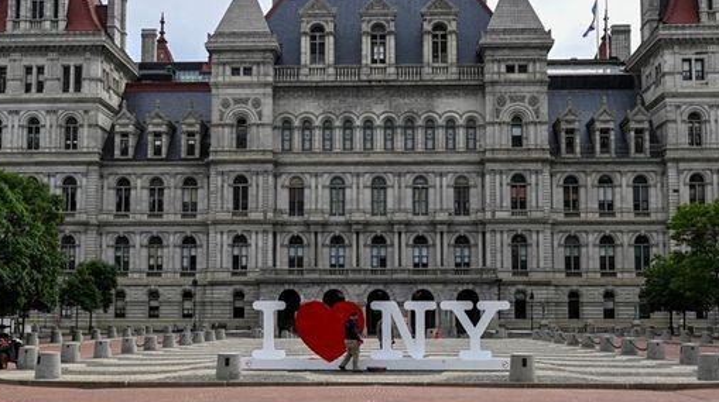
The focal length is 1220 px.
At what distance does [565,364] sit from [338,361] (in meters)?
8.53

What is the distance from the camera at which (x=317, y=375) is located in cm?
3840

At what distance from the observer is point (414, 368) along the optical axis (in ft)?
137

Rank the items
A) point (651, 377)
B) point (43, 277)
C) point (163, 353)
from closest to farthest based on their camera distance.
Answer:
point (651, 377) → point (163, 353) → point (43, 277)

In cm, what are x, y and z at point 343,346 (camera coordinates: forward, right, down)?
(4059, -52, 480)

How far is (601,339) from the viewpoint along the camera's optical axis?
6184 centimetres

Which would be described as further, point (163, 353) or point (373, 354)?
point (163, 353)

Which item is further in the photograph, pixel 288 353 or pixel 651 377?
pixel 288 353

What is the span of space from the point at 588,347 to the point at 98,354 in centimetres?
2705

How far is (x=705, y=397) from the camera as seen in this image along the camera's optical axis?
105 feet

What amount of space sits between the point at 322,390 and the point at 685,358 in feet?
57.9

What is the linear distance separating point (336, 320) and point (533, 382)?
7.80 m

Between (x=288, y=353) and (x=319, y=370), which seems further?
(x=288, y=353)

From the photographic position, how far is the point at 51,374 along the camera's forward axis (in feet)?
120

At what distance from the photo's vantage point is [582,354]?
55.5 m

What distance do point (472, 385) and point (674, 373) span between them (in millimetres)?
8647

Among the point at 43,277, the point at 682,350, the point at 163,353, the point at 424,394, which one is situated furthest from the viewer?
the point at 43,277

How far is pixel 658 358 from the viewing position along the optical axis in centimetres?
4957

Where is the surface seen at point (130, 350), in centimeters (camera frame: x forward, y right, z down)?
(5432, -1014, 663)

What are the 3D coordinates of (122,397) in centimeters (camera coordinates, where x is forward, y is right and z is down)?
(3152, -609, 504)

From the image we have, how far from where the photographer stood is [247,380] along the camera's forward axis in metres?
36.7

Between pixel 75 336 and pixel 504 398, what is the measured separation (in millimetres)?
51453

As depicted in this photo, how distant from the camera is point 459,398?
1219 inches
